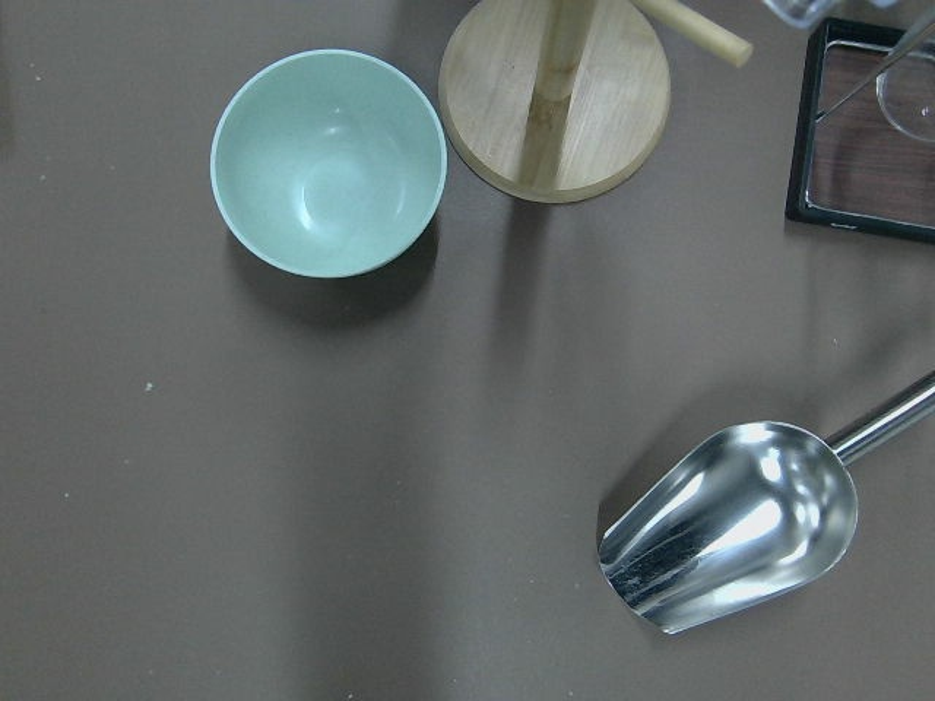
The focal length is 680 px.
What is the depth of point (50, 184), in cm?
44.1
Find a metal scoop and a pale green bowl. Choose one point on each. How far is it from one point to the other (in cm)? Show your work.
Metal scoop: pixel (751, 517), depth ≈ 40.0 cm
Pale green bowl: pixel (329, 156), depth ≈ 43.1 cm
Gap across the image ≈ 34.0 cm
Depth gap = 43.1 − 40.0 = 3.1 cm
Straight-line distance = √(gap across the image² + depth gap²) = √(34.0² + 3.1²) = 34.1 cm
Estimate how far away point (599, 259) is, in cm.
43.5
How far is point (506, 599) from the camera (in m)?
0.415
